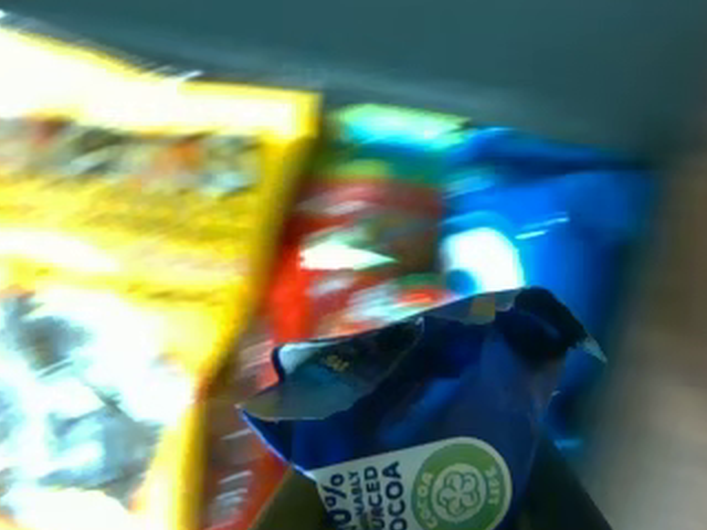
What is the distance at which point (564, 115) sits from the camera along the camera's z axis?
136mm

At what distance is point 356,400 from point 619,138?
0.282ft

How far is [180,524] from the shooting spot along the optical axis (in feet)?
0.63

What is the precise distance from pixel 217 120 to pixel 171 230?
0.03 metres

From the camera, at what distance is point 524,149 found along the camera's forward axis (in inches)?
6.89

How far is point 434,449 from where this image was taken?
0.234ft

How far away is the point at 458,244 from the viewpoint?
184mm

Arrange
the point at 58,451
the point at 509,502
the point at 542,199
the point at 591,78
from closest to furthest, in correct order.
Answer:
the point at 509,502 < the point at 591,78 < the point at 542,199 < the point at 58,451

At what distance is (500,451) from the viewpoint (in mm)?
73

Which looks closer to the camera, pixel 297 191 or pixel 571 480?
pixel 571 480

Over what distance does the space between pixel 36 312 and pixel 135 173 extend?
43mm

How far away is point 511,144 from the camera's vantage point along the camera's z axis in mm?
178

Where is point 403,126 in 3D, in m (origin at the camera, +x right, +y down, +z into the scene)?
(0.015, -0.040, 0.203)

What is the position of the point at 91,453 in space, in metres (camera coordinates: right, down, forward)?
(-0.066, 0.048, 0.193)

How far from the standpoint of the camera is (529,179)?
0.17m

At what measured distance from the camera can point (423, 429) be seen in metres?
0.07

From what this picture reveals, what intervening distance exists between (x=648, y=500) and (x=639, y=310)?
0.06m

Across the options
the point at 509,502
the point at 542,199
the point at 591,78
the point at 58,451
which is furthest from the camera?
the point at 58,451

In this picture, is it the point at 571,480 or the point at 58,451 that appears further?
the point at 58,451

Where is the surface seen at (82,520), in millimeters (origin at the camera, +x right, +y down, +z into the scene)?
(-69, 66, 197)

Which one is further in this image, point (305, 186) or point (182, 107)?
point (305, 186)

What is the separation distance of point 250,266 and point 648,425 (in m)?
0.13

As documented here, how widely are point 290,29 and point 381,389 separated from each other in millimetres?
107
